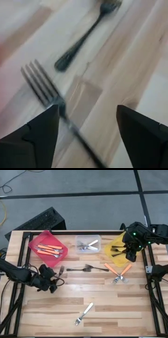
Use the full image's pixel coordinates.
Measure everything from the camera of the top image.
Input: Estimate the left/right move needed to align the gripper with the dark fork at (46, 89). [millimetres] A rough figure will do. Return JSON. Use signs: + is right.
Output: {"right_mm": -45}
Input: What is the remaining forward travel for the fingers to reach the dark fork at (46, 89)? [millimetres] A rough figure will do. Return JSON.
Output: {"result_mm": 76}
